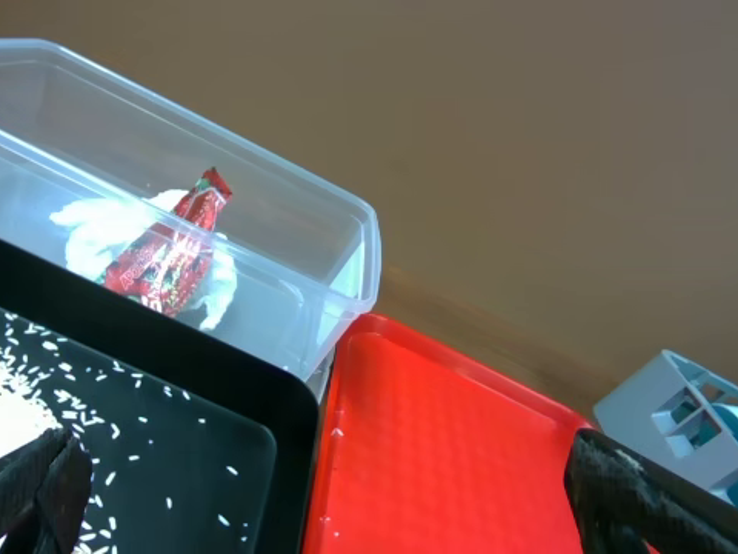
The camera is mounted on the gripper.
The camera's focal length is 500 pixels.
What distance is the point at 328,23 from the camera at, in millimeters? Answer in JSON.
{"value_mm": 512}

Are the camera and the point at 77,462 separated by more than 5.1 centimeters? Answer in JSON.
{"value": true}

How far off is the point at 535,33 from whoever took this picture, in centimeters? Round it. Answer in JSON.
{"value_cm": 52}

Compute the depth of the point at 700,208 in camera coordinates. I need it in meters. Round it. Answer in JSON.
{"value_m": 0.61}

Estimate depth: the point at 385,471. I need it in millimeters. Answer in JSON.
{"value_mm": 341}

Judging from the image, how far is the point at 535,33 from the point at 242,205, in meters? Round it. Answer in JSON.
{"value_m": 0.35}

